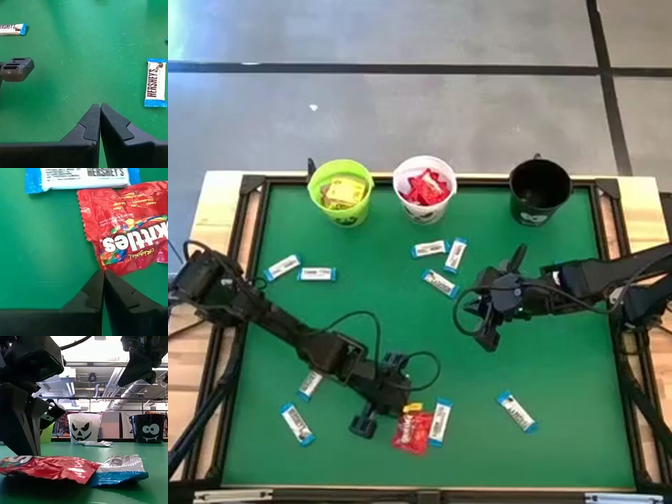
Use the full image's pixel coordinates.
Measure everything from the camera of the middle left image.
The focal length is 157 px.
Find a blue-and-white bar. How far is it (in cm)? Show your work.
Position in the image: (79, 174)
Edges: (25, 178), (140, 178)
Size in the image = 140 − 25 = 115 px
Real size ≈ 9.5 cm
Depth = focal length × real size ÷ size in the image = 157 × 9.5 ÷ 115 = 13.0 cm
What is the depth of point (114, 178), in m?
0.127
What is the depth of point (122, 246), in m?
0.113
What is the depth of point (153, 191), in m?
0.127
